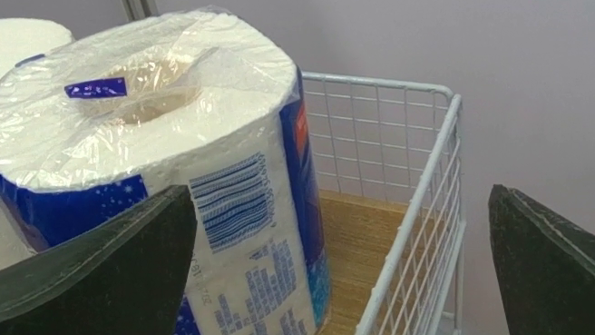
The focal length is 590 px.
Report fingertip-to-white roll seen at (158,106) range. 6.8 cm
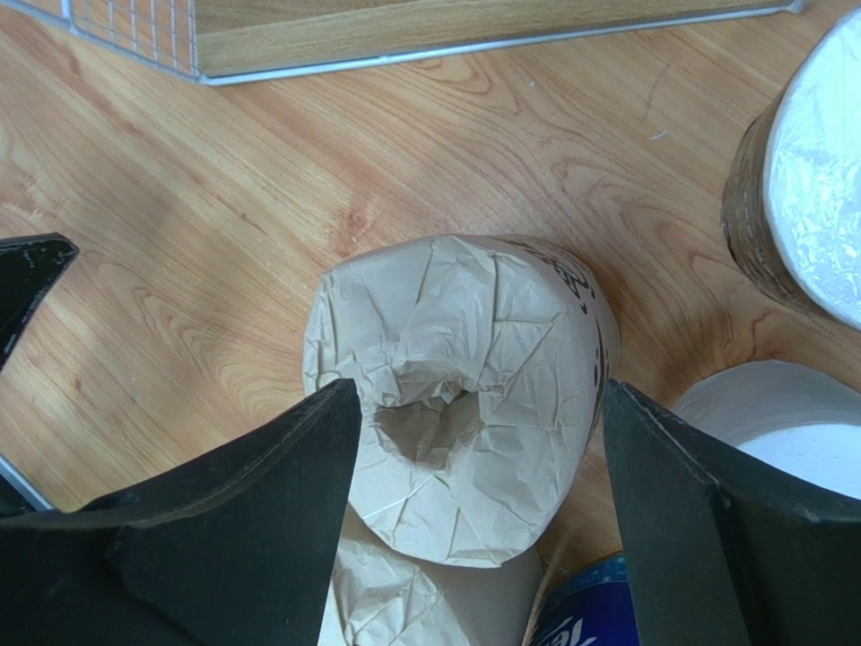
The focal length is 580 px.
Report fingertip-to-white roll seen at (462,321) range. 2.7 cm
